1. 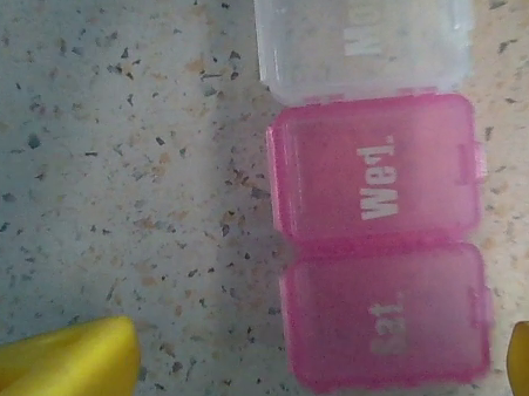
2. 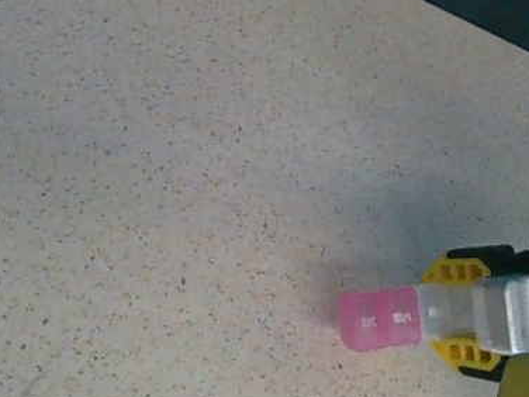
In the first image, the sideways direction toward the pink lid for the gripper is right.
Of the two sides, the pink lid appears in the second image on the right.
